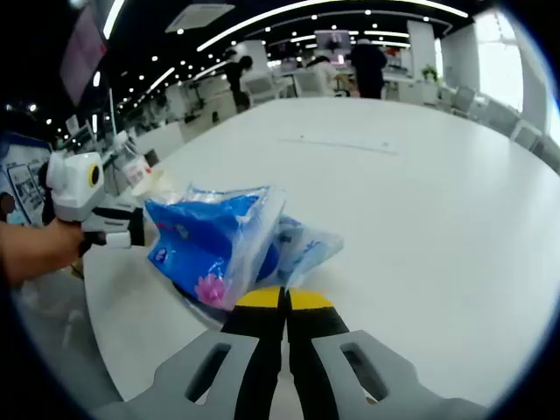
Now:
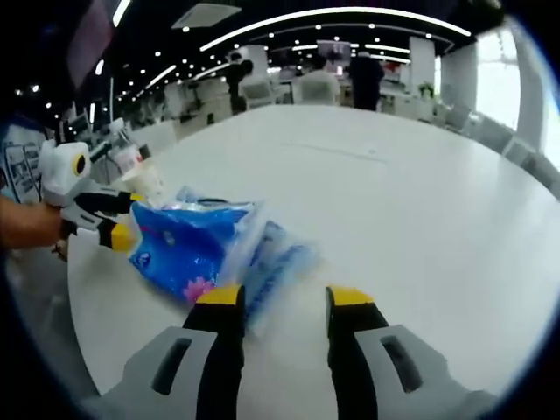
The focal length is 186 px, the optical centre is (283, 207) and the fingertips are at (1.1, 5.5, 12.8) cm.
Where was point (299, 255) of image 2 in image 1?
[317, 252]
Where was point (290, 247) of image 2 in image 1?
[308, 244]
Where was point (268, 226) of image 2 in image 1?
[284, 222]
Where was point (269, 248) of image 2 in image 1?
[288, 247]
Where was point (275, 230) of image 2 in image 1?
[292, 227]
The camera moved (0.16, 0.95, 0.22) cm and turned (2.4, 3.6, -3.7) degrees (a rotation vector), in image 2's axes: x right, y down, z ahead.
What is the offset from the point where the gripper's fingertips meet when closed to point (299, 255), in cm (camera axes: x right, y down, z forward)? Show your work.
Match in image 1: (317, 252)
Lens distortion: too large to triangulate
Estimated depth ≈ 16.2 cm
Right of the camera ≈ 1.5 cm
Down from the camera ≈ 4.3 cm
Offset = (right, down, depth) − fingertips = (1.5, 4.3, 16.2) − (1.1, 5.5, 12.8) = (0.4, -1.2, 3.4) cm
Between the fingers? no
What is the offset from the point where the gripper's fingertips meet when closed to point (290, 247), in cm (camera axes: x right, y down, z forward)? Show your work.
Match in image 1: (308, 244)
Lens distortion: small
Without the rotation = (308, 244) rotated by (-2.4, -3.6, 3.7) degrees = (294, 253)
Parallax in y = 253 − 247 = 6 px, too small to triangulate
Estimated depth ≈ 18.0 cm
Right of the camera = (x − centre x) × depth / focal length = (290 − 283) × 18.0 / 186 = 0.7 cm
Down from the camera = (y − centre y) × depth / focal length = (247 − 207) × 18.0 / 186 = 3.9 cm
Offset = (right, down, depth) − fingertips = (0.7, 3.9, 18.0) − (1.1, 5.5, 12.8) = (-0.4, -1.6, 5.2) cm
Between the fingers? no
